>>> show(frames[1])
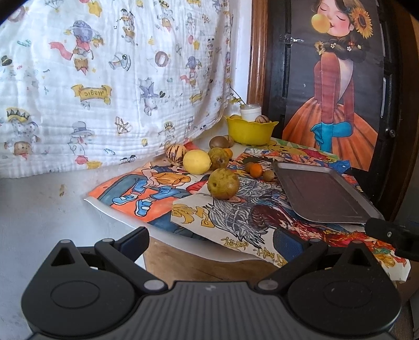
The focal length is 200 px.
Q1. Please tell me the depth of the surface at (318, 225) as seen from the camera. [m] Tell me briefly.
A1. Looks like 0.271 meters.

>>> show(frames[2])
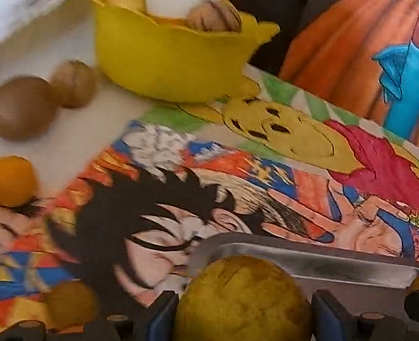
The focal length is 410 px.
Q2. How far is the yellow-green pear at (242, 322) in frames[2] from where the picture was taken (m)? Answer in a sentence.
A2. The depth is 0.118 meters.

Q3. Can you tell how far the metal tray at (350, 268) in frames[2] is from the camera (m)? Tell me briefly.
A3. 0.268 meters or so.

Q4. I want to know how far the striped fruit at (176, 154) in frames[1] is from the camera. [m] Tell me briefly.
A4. Looks like 0.431 meters.

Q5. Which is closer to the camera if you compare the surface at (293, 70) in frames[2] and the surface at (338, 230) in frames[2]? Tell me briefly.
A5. Looks like the surface at (338, 230) in frames[2].

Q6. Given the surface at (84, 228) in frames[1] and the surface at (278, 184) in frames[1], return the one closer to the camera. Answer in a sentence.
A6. It looks like the surface at (84, 228) in frames[1] is nearer.

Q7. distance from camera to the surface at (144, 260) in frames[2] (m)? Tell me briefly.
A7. 0.240 meters, roughly.

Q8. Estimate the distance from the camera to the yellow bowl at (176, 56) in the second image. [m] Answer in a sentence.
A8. That's 0.368 meters.

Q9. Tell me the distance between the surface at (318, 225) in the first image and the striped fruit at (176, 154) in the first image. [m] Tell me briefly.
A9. Close to 0.324 meters.

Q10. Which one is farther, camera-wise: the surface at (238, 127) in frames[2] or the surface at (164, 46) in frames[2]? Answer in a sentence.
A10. The surface at (238, 127) in frames[2] is farther.

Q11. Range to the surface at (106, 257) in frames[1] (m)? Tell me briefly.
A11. Maybe 0.073 meters.

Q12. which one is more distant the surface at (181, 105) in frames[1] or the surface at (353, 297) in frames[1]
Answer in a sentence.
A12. That would be the surface at (181, 105) in frames[1].

